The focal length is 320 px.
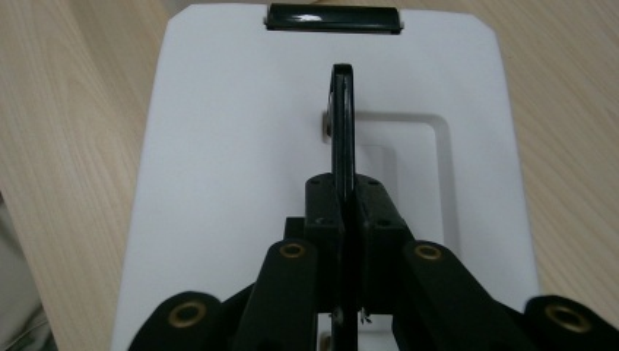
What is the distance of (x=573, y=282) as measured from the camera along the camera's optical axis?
0.726ft

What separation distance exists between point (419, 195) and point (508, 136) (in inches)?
2.05

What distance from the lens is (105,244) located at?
210mm

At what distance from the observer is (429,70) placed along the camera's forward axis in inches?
6.08

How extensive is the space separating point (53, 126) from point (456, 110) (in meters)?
0.267

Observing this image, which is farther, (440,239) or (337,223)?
(440,239)

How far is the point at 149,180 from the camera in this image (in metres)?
0.126

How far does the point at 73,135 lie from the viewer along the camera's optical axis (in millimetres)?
228

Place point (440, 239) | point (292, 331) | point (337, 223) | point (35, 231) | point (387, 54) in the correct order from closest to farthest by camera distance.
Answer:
point (292, 331)
point (337, 223)
point (440, 239)
point (387, 54)
point (35, 231)

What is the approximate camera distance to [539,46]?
27.2cm

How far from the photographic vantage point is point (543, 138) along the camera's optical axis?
0.819 ft

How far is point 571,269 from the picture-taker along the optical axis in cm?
22.4

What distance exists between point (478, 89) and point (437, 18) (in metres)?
0.045

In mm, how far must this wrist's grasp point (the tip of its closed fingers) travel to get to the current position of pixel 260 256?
34

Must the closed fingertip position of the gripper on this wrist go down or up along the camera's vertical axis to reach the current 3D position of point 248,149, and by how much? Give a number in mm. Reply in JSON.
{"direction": "up", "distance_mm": 19}

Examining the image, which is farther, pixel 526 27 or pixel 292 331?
pixel 526 27

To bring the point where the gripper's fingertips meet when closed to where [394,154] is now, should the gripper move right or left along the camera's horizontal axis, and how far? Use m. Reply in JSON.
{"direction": "right", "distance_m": 0.030}

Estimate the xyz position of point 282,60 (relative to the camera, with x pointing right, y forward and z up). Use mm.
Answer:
(-12, 152, 56)

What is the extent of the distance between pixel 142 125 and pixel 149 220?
0.141 meters

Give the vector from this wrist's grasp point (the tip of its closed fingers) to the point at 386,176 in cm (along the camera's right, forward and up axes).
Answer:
(2.5, 2.8, 0.8)

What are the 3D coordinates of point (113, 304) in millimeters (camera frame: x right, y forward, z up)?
(-124, 200, -82)

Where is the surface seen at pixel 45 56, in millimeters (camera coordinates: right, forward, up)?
(-202, 242, 93)

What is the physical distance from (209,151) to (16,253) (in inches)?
7.08

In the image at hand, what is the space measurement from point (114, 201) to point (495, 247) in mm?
228

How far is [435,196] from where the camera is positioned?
138 mm

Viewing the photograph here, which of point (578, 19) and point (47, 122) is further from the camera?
point (578, 19)

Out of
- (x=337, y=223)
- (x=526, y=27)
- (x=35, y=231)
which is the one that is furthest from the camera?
(x=526, y=27)
